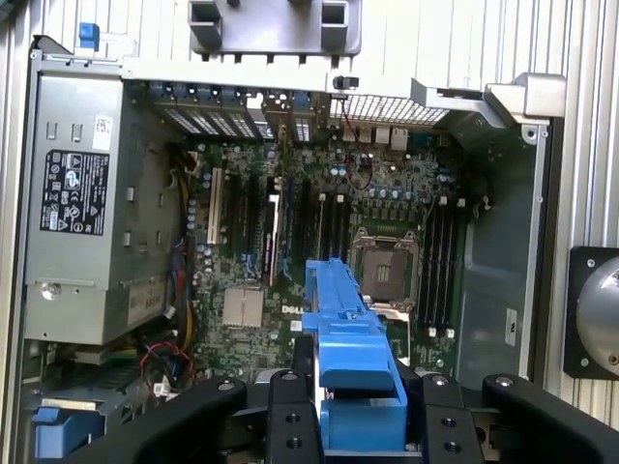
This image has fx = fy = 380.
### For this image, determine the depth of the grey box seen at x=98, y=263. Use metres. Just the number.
0.298

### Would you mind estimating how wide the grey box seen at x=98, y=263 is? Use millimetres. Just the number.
142

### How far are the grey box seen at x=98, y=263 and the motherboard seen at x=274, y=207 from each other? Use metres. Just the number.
0.159

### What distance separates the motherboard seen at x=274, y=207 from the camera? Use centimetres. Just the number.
37.3

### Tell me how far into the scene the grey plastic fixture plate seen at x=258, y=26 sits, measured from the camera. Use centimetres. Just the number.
45.8

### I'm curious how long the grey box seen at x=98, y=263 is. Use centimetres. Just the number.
20.7

